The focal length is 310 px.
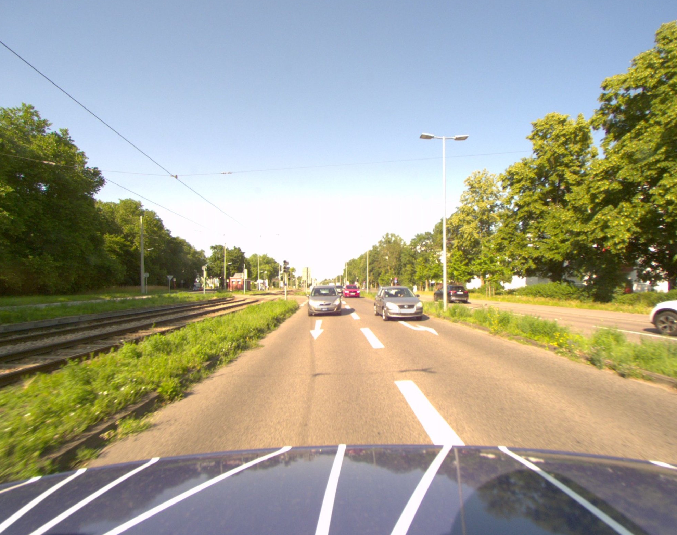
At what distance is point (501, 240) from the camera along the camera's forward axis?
33.1m

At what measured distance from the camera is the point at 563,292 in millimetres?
26241

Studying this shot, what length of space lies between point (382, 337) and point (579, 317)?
12.4 m

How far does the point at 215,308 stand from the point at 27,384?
17.4m

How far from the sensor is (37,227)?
1532 inches

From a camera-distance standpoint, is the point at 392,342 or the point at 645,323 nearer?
the point at 392,342

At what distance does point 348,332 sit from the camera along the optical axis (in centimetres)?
1095

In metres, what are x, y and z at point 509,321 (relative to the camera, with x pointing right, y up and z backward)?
(4.86, -1.55, -8.63)

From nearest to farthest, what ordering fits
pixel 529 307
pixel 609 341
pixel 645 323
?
pixel 609 341 → pixel 645 323 → pixel 529 307

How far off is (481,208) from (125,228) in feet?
244

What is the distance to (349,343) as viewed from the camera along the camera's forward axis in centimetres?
883

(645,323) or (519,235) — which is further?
(519,235)

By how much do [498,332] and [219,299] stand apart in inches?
1082

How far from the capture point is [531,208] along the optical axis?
100 ft

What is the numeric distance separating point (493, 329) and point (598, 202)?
2086 centimetres

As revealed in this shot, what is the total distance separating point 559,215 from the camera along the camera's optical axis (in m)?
28.8

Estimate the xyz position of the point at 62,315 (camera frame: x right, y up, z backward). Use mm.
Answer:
(-11426, -2021, -13018)

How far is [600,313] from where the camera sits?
16.2 metres

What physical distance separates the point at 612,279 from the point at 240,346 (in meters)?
26.3

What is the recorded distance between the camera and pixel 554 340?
6.86m

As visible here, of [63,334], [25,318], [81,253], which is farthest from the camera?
[81,253]

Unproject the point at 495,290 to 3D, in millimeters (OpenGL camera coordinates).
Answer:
(19635, -2931, -38281)

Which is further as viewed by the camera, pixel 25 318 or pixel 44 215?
pixel 44 215
